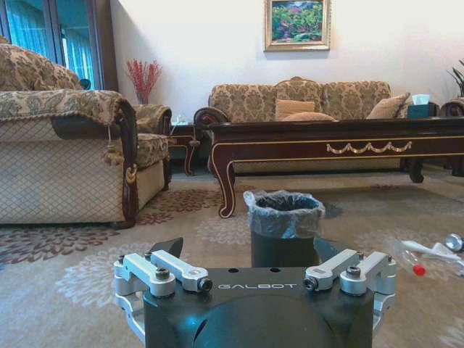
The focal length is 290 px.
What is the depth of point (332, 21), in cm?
340.9
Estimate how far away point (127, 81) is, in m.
3.52
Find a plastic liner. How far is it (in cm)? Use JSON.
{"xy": [279, 214], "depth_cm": 79.1}
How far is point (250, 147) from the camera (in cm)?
151.5
